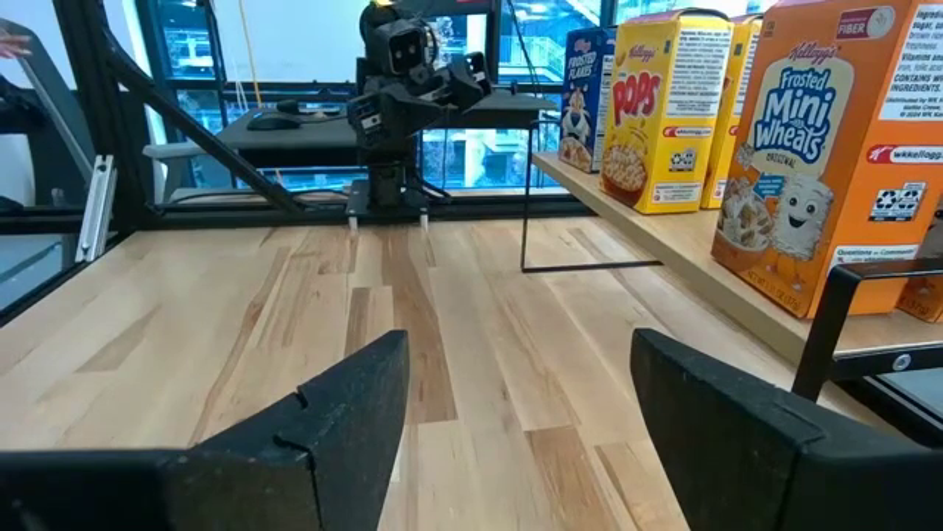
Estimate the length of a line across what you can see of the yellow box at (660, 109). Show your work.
True span ~ 7.3 cm
Edge pixels: (611, 102), (714, 117)
Span in pixels = sqrt((714 - 611)**2 + (117 - 102)**2) = 104 px
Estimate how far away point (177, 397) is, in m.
0.362
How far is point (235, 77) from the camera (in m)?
3.097
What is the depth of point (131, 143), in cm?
64.6
